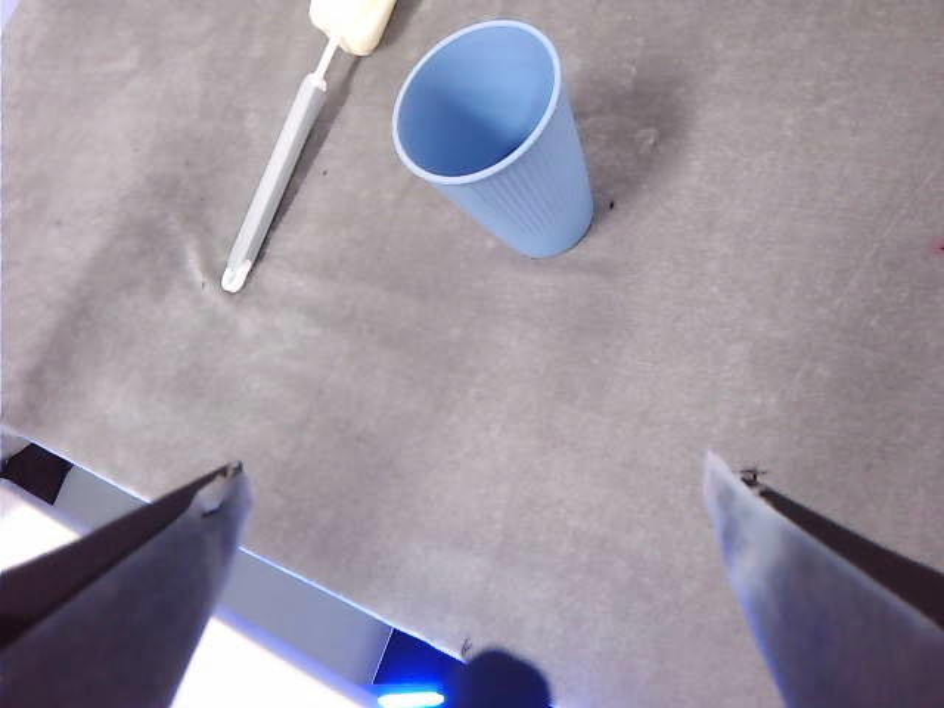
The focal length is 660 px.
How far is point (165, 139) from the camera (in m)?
0.56
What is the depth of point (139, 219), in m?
0.55
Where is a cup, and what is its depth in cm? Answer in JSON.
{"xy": [483, 118], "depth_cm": 35.6}
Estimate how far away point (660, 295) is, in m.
0.35
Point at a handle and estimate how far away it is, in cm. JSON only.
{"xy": [310, 99], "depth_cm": 47.6}
